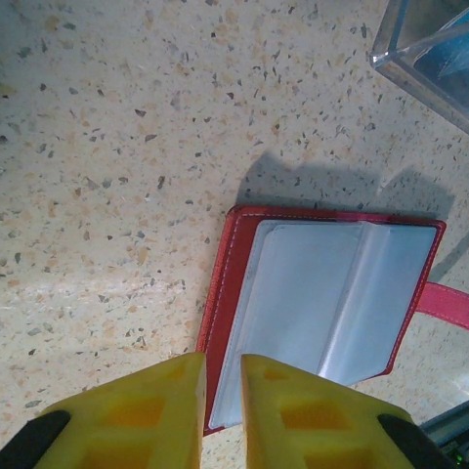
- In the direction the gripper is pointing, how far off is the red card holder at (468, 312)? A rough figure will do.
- 12 cm
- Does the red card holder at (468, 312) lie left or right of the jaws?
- right
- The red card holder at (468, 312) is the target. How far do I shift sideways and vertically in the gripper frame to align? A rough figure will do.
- 15 cm right and 7 cm down
